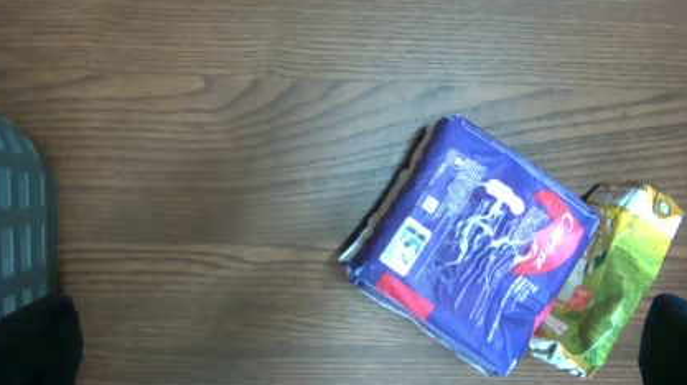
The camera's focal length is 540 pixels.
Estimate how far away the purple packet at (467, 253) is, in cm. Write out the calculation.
Real size ~ 12.7 cm
Edge pixels: (419, 325), (528, 162)
Size in the image = sqrt((528 - 419)**2 + (325 - 162)**2) = 196 px
Distance = focal length * real size / size in the image = 540 * 12.7 / 196 = 35.0 cm
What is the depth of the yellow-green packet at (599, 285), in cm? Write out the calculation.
Real size ~ 13.5 cm
Edge pixels: (563, 367), (645, 184)
Size in the image = sqrt((645 - 563)**2 + (367 - 184)**2) = 201 px
Distance = focal length * real size / size in the image = 540 * 13.5 / 201 = 36.3 cm
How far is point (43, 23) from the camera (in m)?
0.398
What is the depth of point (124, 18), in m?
0.403
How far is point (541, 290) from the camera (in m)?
0.340
